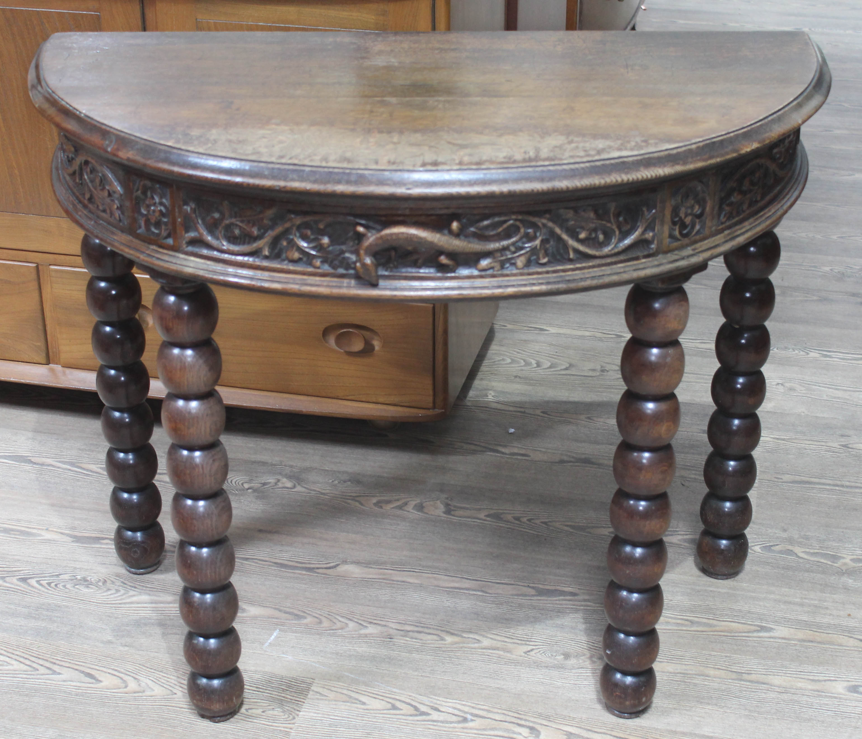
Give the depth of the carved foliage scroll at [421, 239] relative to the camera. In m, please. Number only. 1.75
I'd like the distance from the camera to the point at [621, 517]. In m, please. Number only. 2.01
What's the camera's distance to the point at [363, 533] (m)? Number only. 2.60
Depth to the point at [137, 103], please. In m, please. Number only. 1.92
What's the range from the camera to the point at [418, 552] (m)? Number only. 2.55
